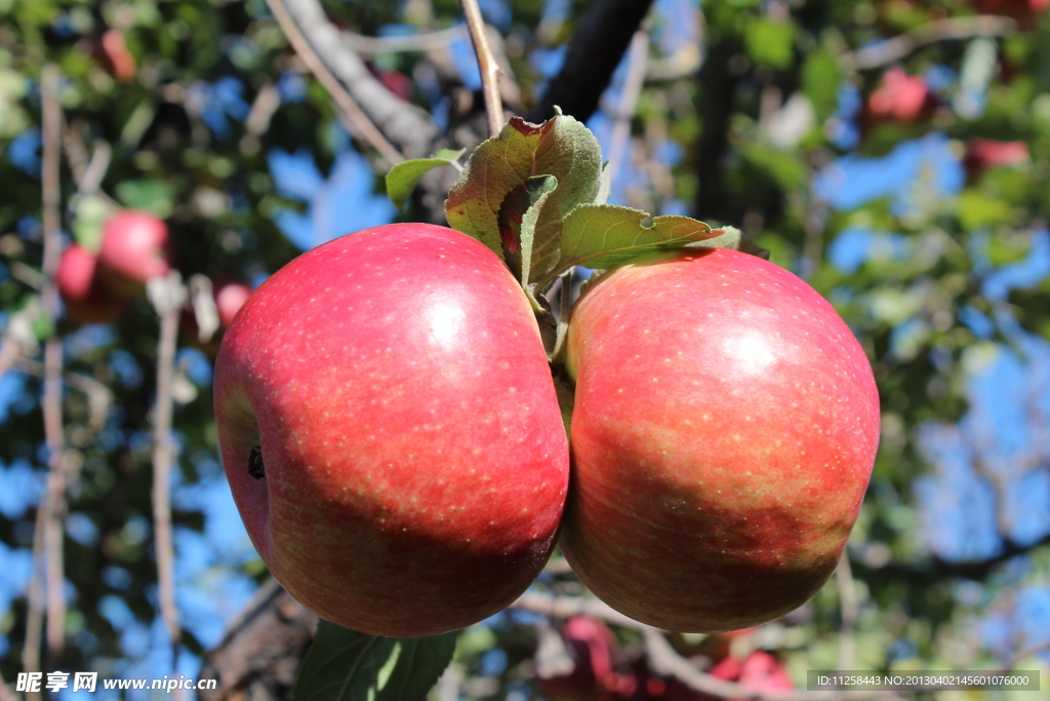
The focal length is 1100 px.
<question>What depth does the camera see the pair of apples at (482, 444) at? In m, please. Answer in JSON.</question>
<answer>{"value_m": 0.210}</answer>
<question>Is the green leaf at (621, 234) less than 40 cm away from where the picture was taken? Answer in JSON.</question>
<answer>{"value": true}</answer>
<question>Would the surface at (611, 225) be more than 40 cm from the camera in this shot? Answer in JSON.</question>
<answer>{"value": false}</answer>
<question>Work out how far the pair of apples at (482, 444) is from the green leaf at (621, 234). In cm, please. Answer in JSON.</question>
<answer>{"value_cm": 6.0}</answer>
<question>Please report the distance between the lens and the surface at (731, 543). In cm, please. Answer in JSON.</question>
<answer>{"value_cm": 21.8}</answer>
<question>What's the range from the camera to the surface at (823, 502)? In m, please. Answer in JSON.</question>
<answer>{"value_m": 0.221}</answer>
